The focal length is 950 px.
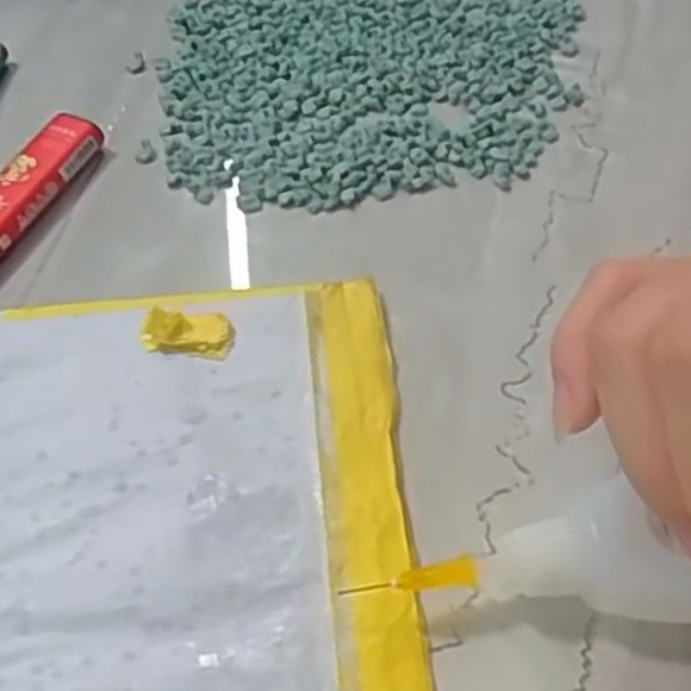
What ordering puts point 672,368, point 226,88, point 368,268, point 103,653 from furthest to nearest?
1. point 226,88
2. point 368,268
3. point 103,653
4. point 672,368

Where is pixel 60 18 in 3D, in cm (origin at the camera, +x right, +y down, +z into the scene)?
(-10.8, -12.4, 34.6)

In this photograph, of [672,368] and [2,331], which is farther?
[2,331]

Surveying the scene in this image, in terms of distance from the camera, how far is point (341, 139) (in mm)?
306

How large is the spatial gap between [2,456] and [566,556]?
139 mm

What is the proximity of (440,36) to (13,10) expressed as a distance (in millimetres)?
162

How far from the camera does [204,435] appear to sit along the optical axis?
0.245 metres

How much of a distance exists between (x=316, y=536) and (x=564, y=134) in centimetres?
16.1

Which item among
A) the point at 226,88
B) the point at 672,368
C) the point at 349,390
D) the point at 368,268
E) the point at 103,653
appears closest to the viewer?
the point at 672,368

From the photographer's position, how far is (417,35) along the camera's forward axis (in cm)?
33.4

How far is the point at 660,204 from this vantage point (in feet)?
0.977

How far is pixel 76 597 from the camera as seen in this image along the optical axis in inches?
8.79

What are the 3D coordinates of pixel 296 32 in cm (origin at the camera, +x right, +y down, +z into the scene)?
(-1.8, -11.3, 33.3)

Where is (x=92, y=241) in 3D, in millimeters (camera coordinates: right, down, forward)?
(-77, -32, 284)

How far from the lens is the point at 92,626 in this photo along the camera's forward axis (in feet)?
0.724

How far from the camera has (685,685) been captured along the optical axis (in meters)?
0.220

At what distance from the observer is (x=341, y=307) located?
267 millimetres

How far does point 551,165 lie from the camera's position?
12.02 inches

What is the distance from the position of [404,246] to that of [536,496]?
85 mm

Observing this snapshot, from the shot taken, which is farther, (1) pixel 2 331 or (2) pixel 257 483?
(1) pixel 2 331

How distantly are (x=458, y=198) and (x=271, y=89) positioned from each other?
0.249ft

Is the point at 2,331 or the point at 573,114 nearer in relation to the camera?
the point at 2,331

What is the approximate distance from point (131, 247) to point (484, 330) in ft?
0.355
